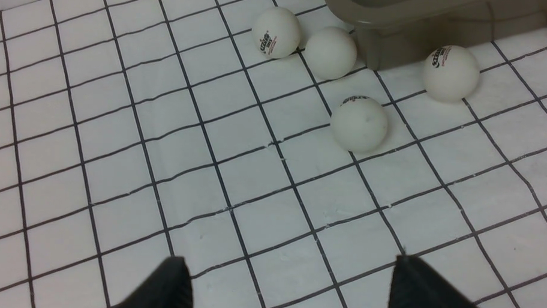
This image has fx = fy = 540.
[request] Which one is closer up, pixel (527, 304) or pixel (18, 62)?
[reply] Pixel (527, 304)
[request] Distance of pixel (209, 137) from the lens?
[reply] About 416 mm
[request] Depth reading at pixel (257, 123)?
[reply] About 418 mm
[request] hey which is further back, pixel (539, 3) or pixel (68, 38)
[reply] Pixel (68, 38)
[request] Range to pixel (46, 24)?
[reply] About 499 mm
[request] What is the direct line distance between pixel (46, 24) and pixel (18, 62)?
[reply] About 46 mm
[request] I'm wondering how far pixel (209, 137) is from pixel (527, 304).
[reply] About 244 mm
